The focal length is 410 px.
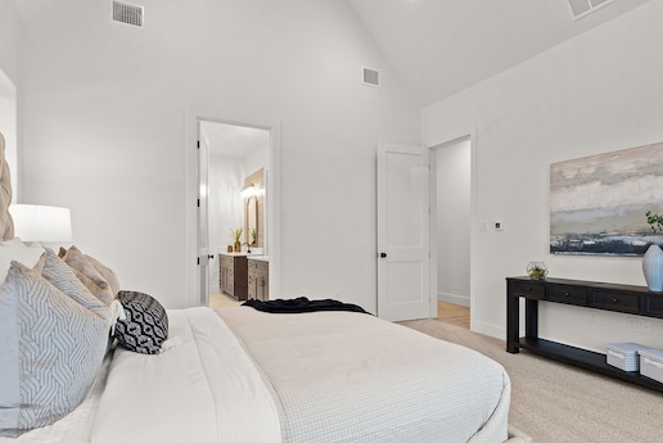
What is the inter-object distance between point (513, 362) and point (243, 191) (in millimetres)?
5898

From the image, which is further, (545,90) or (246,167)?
(246,167)

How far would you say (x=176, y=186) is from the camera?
3965mm

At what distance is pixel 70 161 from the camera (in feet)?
11.9

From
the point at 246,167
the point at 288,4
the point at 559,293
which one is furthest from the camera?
the point at 246,167

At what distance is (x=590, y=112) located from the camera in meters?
3.37

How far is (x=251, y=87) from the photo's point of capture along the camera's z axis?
434 centimetres

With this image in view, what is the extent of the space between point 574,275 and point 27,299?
12.3ft

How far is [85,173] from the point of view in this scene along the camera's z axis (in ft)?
12.1

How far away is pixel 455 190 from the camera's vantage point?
668cm

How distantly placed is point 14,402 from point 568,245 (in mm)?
3774

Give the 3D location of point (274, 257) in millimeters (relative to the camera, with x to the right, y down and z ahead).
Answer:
(-596, 388, 4347)

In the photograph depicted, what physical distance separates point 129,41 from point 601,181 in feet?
14.1

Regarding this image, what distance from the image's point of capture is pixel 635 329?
296 centimetres

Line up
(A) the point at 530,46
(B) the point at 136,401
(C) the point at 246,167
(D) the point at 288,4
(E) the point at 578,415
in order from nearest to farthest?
(B) the point at 136,401, (E) the point at 578,415, (A) the point at 530,46, (D) the point at 288,4, (C) the point at 246,167

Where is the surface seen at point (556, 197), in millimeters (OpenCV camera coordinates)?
(2052, -220, 3579)

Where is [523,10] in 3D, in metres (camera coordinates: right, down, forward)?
(1.70, -1.86, 3.58)

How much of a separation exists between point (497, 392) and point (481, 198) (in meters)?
3.25

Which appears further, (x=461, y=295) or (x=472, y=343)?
(x=461, y=295)

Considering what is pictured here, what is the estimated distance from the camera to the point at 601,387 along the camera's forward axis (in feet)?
8.84

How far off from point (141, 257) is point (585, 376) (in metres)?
3.85

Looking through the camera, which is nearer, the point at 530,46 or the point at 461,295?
the point at 530,46

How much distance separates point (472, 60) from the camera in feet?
14.2
